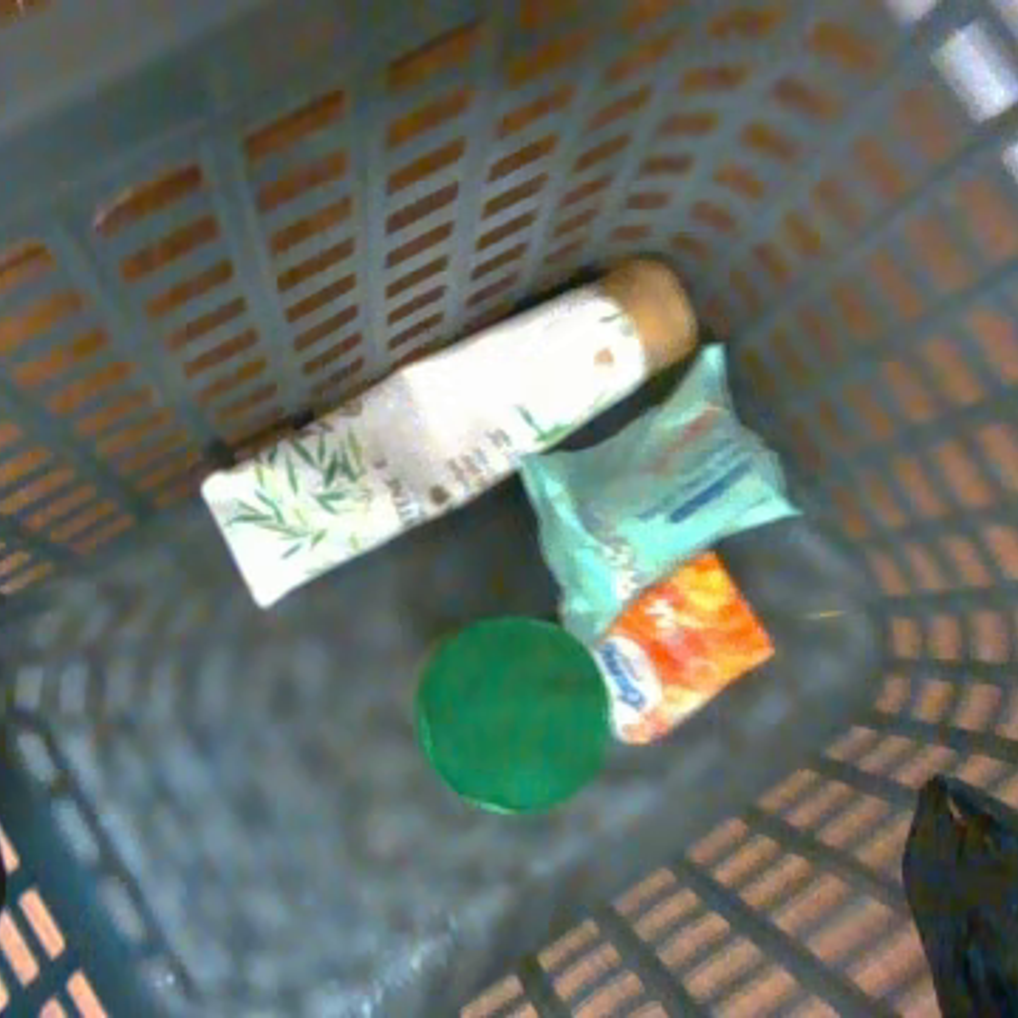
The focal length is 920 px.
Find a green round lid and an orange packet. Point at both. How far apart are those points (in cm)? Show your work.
Green round lid: pixel (510, 705), depth ≈ 31.1 cm
Orange packet: pixel (688, 640), depth ≈ 37.7 cm
Gap across the image ≈ 7.8 cm
Depth gap = 37.7 - 31.1 = 6.6 cm
Total distance = √(gap across the image² + depth gap²) = √(7.8² + 6.6²) = 10.2 cm
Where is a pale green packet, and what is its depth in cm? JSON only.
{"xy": [643, 496], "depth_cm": 36.9}
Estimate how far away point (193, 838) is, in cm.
36.8
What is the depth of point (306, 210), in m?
0.234
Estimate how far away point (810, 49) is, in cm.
27.1
